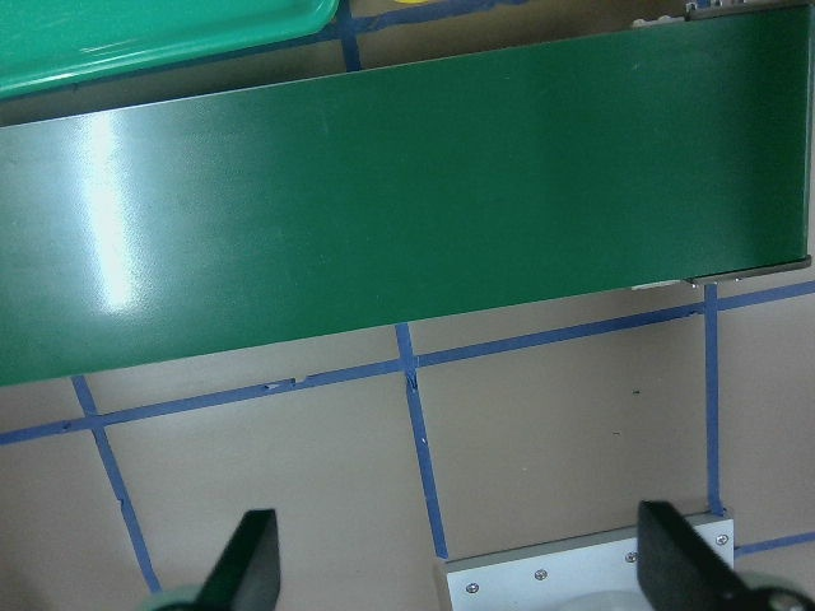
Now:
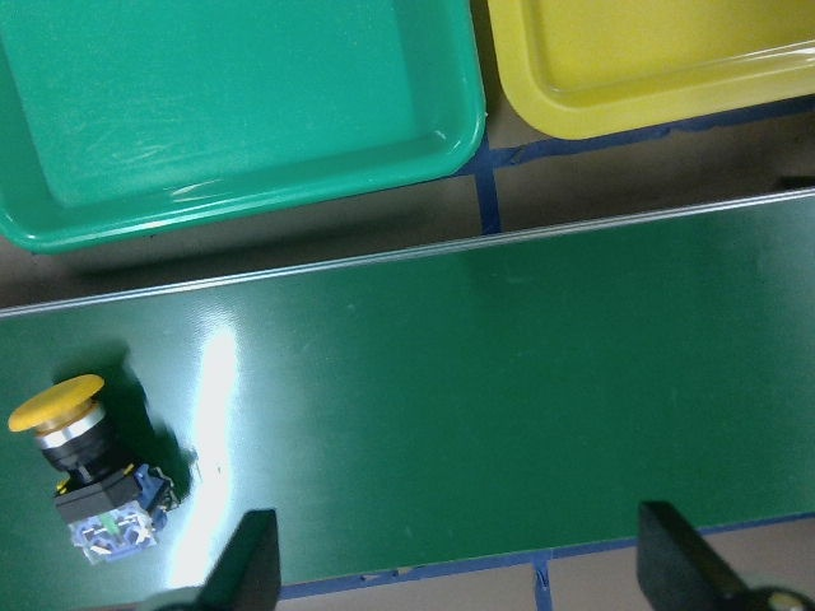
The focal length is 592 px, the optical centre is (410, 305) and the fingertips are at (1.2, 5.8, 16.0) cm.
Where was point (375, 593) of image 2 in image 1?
[276, 400]
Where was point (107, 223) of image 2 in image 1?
[36, 73]
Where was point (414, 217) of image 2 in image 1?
[291, 73]
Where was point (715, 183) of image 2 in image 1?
[535, 39]
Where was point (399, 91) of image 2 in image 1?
out of view
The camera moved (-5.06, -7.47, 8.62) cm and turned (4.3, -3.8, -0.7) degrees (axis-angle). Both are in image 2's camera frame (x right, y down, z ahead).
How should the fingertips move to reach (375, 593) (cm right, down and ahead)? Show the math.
Same point in image 1: (276, 400)
Lens distortion: small
Corrected for the turn = (276, 400) rotated by (-4.3, 3.8, 0.7) degrees = (314, 443)
Disparity in y = 443 - 593 = -150 px
Pixels from centre = 443 - 305 = 138 px
Depth = (focal length * move down - pixels from centre * move ahead) / disparity = (592 * (-7.47) - 138 * 8.62) / (-150) = (-4422.24 - 1189.56) / (-150) = -5611.8 / (-150) = 37.4 cm
Right of the camera = (x - centre x) * depth / focal length = (375 - 410) * 37.4 / 592 = -2.2 cm
Down from the camera = (y - centre y) * depth / focal length = (593 - 305) * 37.4 / 592 = 18.2 cm
From the fingertips = (right, down, depth) - fingertips = (-2.2, 18.2, 37.4) - (1.2, 5.8, 16.0) = (-3.4, 12.4, 21.4) cm
Is that point where the fingertips would close? no
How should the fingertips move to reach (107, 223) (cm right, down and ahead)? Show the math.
Same point in image 1: (36, 73)
Lens distortion: small
Corrected for the turn = (36, 73) rotated by (-4.3, 3.8, 0.7) degrees = (100, 126)
Disparity in y = 126 - 223 = -97 px
Pixels from centre = 126 - 305 = -179 px
Depth = (focal length * move down - pixels from centre * move ahead) / disparity = (592 * (-7.47) - (-179) * 8.62) / (-97) = (-4422.24 - (-1542.98)) / (-97) = -2879.26 / (-97) = 29.7 cm
Right of the camera = (x - centre x) * depth / focal length = (107 - 410) * 29.7 / 592 = -15.2 cm
Down from the camera = (y - centre y) * depth / focal length = (223 - 305) * 29.7 / 592 = -4.1 cm
From the fingertips = (right, down, depth) - fingertips = (-15.2, -4.1, 29.7) - (1.2, 5.8, 16.0) = (-16.4, -9.9, 13.7) cm
Is that point where the fingertips would close? no
